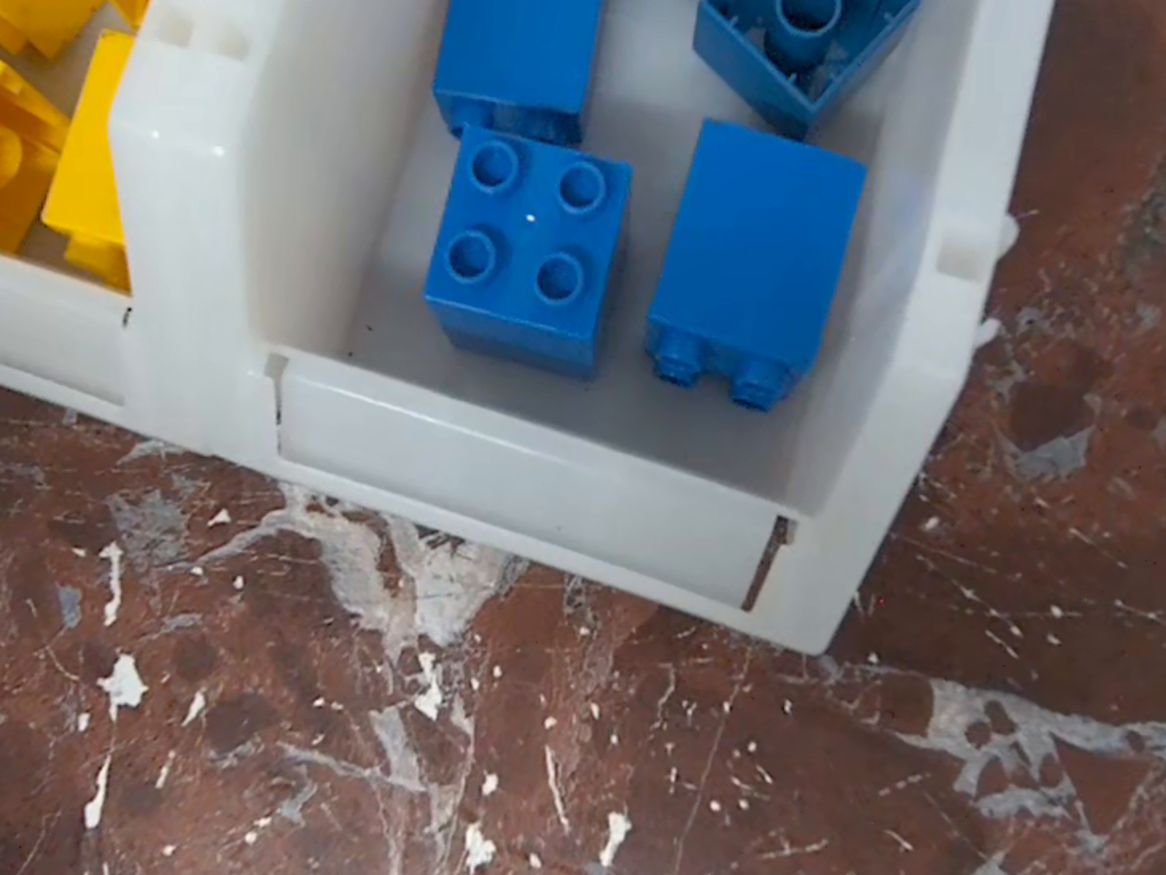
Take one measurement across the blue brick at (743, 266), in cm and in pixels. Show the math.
Physical size ≈ 3.2 cm
Opposite edges: (669, 246), (836, 291)
Apparent size = sqrt((836 - 669)^2 + (291 - 246)^2) = 173 px
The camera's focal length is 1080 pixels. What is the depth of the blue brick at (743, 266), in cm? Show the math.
Depth = focal length * physical size / apparent size = 1080 * 3.2 / 173 = 20.0 cm
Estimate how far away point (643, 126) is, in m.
0.24
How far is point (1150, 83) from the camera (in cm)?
23.5
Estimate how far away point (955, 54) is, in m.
0.17
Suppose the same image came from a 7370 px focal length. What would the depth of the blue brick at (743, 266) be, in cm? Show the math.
Depth = focal length * physical size / apparent size = 7370 * 3.2 / 173 = 136.3 cm
